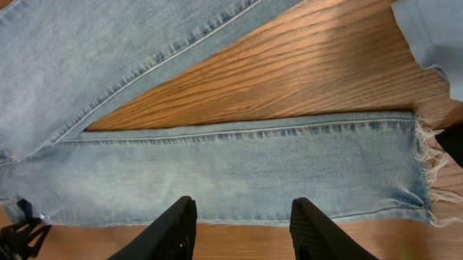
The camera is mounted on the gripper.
1. Looking through the gripper camera, what's the vertical distance between the gripper's aim line and the jeans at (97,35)? (Unit: m)
up 0.031
2. how far till the fingertips are even with the jeans
(Unit: m) Number only.
0.260
3. Operator question: is the jeans to the gripper's left in this view?
Yes
